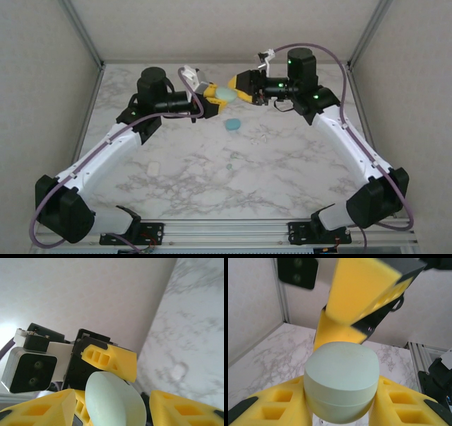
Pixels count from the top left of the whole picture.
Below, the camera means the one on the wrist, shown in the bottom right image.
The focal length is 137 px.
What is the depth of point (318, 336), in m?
0.123
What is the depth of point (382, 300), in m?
0.076
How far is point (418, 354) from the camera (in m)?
0.661
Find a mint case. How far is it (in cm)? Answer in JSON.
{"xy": [341, 387], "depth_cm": 5.4}
